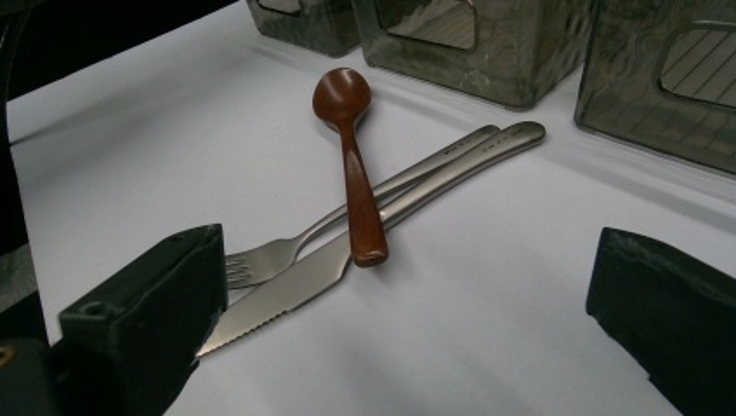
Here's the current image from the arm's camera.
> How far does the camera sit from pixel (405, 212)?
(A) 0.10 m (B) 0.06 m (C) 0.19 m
C
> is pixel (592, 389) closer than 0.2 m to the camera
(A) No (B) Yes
B
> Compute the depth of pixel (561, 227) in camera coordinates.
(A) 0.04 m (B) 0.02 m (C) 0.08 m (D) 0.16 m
D
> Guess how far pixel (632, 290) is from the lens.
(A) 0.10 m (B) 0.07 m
B
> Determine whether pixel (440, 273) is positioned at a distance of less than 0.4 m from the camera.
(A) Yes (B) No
A
